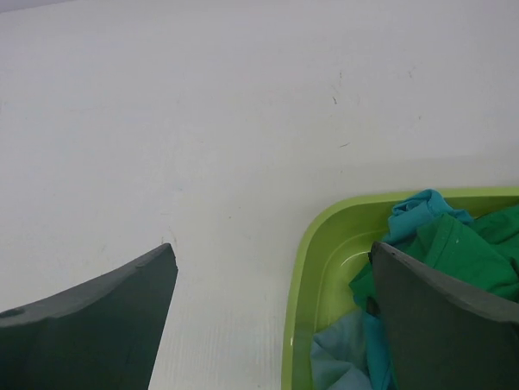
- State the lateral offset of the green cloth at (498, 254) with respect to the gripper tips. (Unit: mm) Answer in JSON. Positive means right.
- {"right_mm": 151}
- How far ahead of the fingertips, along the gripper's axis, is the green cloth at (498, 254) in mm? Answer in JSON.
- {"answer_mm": 40}
